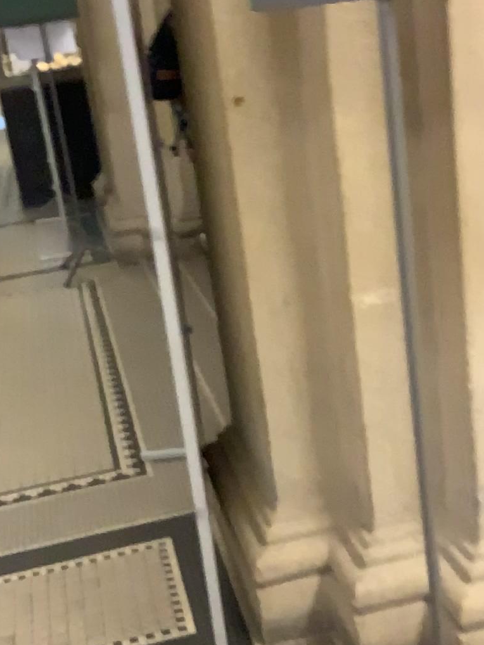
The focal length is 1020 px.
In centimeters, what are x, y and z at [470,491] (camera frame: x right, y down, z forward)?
(47, 35, 211)

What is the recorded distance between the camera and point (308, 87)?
6.79 ft

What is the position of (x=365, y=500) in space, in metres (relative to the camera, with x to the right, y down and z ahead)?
(0.28, 0.40, 2.30)

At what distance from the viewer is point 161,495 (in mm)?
3225

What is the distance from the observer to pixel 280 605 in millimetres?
2421

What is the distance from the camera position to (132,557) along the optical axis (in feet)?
9.36

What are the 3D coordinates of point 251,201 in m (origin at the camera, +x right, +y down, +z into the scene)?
(0.02, -0.26, 2.18)

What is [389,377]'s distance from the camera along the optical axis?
2.12m

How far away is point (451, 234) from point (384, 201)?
0.15 meters

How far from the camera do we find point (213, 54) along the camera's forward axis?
213 centimetres

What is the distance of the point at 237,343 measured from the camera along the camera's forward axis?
2.38m

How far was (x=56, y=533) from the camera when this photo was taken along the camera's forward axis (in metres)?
3.05

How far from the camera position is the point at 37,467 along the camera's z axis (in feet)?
11.6
